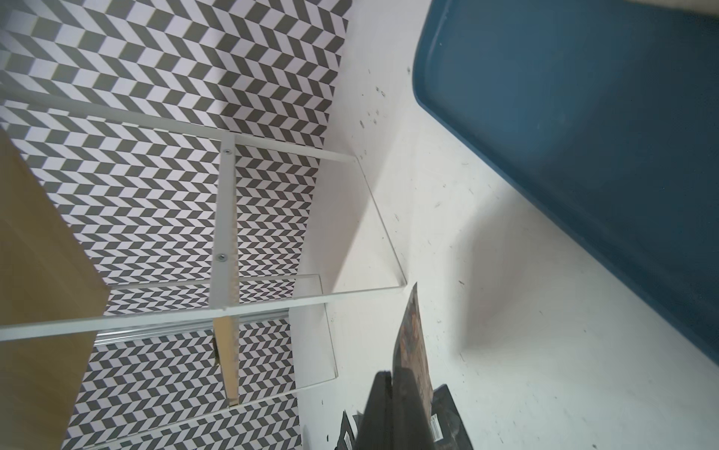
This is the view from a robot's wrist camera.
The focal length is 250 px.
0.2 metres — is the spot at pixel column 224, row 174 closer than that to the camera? no
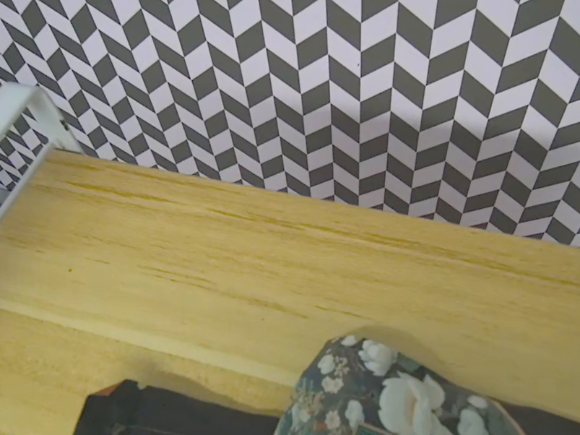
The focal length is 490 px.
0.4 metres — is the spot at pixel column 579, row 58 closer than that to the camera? yes
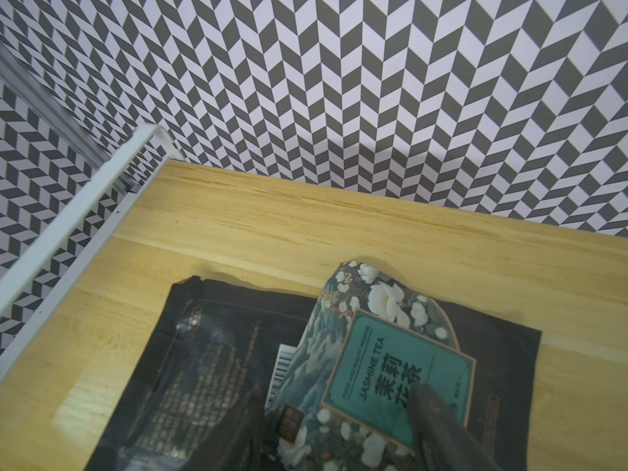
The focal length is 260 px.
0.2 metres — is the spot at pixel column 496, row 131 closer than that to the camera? no
